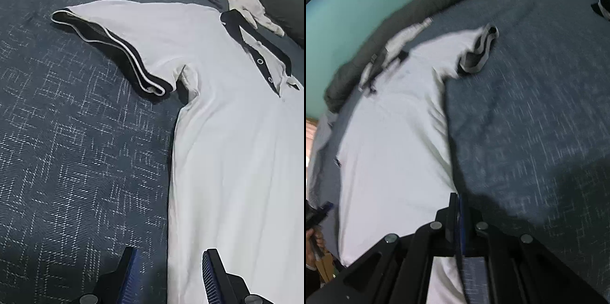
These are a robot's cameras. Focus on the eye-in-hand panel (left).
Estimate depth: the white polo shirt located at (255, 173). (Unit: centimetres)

24.6cm

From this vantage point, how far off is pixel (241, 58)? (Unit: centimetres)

37.8cm

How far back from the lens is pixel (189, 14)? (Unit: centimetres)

35.0cm

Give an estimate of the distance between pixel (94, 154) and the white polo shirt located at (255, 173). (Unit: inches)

6.7in

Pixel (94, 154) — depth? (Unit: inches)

6.8in

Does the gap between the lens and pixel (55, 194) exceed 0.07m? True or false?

True

